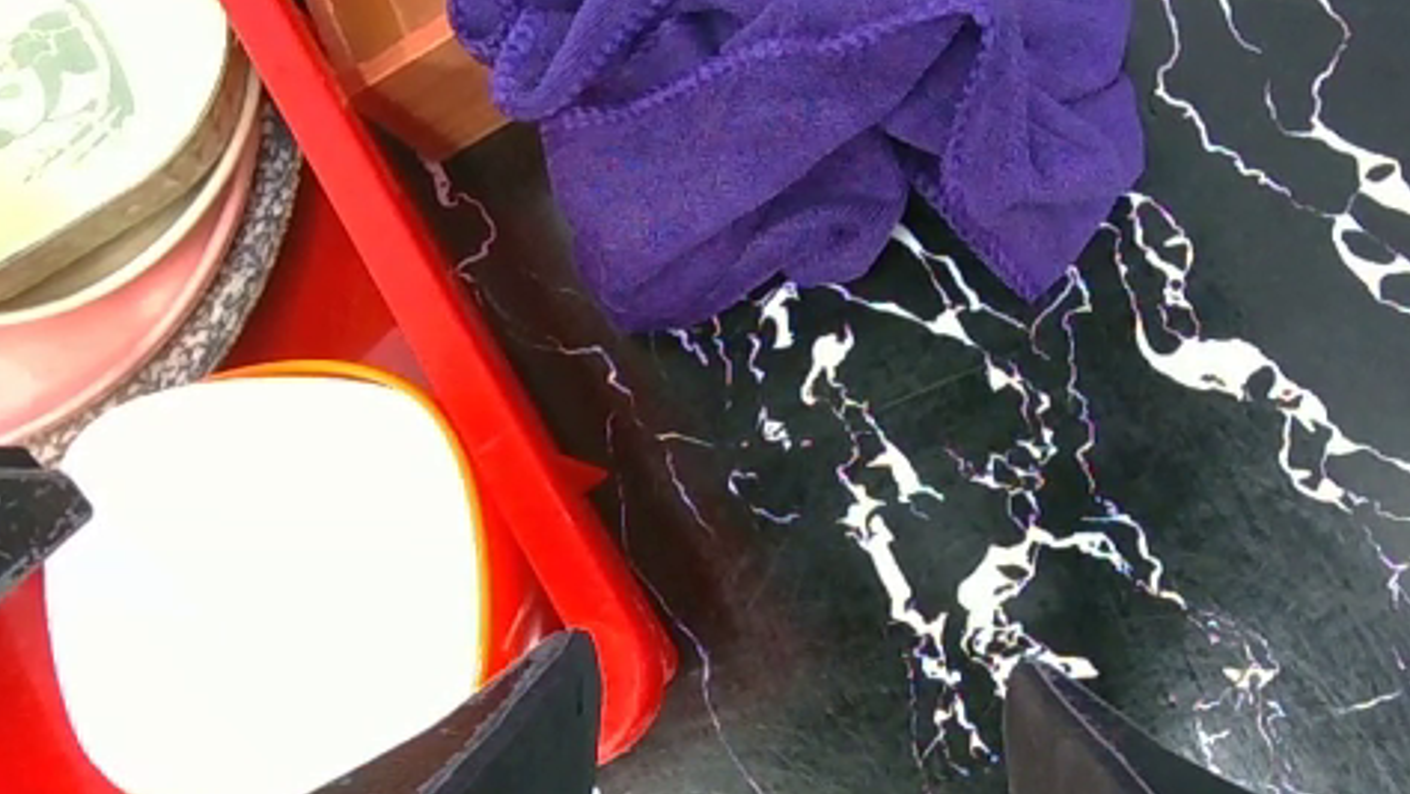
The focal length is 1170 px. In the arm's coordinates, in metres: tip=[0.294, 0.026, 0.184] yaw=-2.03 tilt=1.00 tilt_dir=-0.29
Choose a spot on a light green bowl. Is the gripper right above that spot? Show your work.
Light green bowl: at (34, 34)
Going straight down, the gripper lands at: (958, 675)
Error right in the image ≈ -0.268 m
Error up in the image ≈ 0.194 m
Image right, in the arm's axes = (cos(yaw), sin(yaw)) = (cos(-2.03), sin(-2.03)) = (-0.443, -0.896)
Image up, in the arm's axes = (-sin(yaw), cos(yaw)) = (0.896, -0.443)
Move = error right × image right + error up × image up = -0.268 × (-0.443, -0.896) + 0.194 × (0.896, -0.443) = (0.293, 0.154) m
Target = tip + move = (0.294, 0.026) + (0.293, 0.154) = (0.587, 0.180) m
Distance to move = √(0.293² + 0.154²) = 0.331 m
Lined up (within 0.02 m)? 0.331 ≥ 0.02, so no
